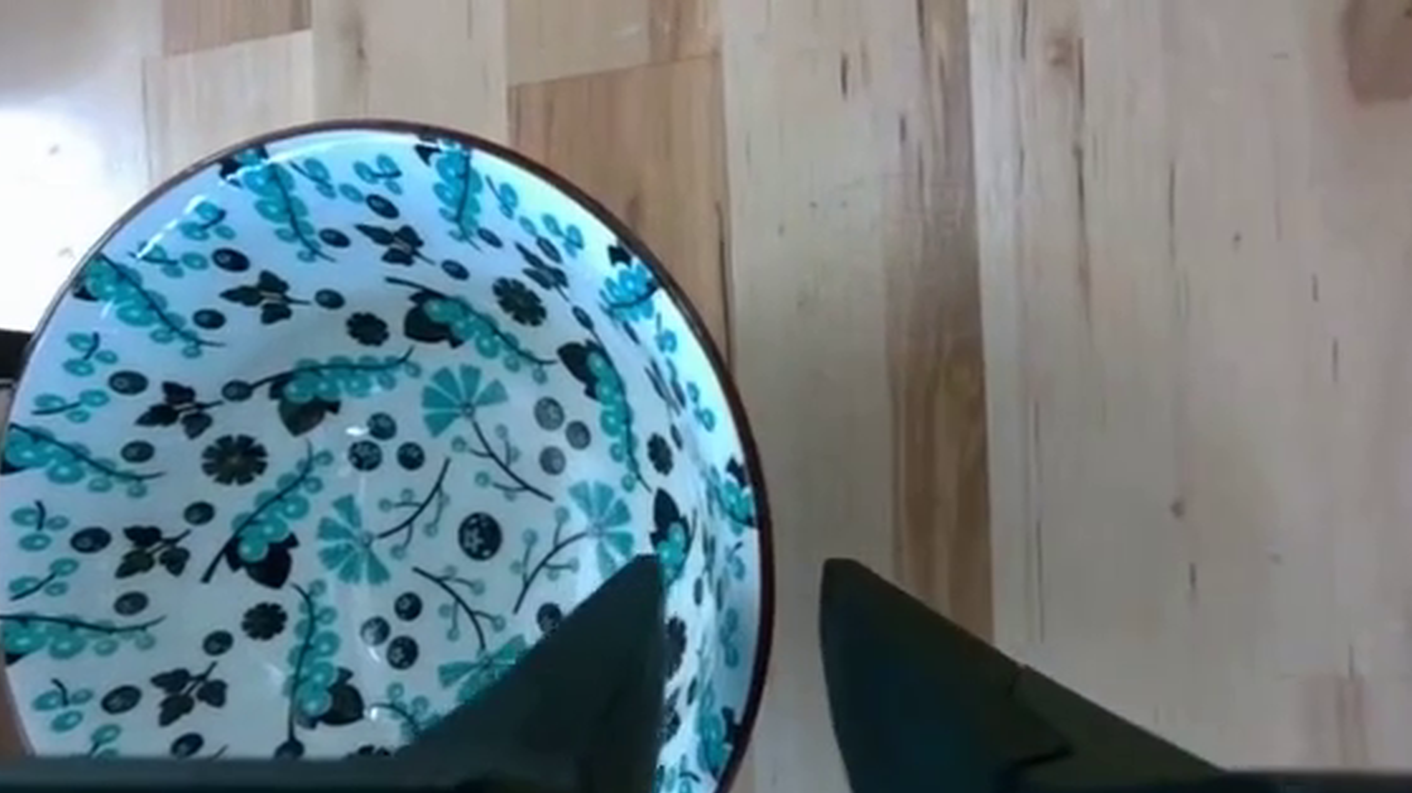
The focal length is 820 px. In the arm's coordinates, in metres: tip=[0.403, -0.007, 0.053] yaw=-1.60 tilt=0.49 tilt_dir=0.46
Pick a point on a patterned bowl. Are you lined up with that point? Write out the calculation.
Patterned bowl: pixel (377, 412)
Where the gripper would land: (758, 602)
Offset right in the image ~ -0.073 m
Offset up in the image ~ 0.030 m
Image right, in the arm's axes = (cos(yaw), sin(yaw)) = (cos(-1.60), sin(-1.60)) = (-0.029, -1.000)
Image up, in the arm's axes = (-sin(yaw), cos(yaw)) = (1.000, -0.029)
Move = offset right * image right + offset up * image up = -0.073 * (-0.029, -1.000) + 0.030 * (1.000, -0.029) = (0.032, 0.072) m
Goal = tip + move = (0.403, -0.007) + (0.032, 0.072) = (0.435, 0.065) m
Distance to move = sqrt(0.032**2 + 0.072**2) = 0.079 m
Lined up (within 0.02 m)? 0.079 >= 0.02, so no
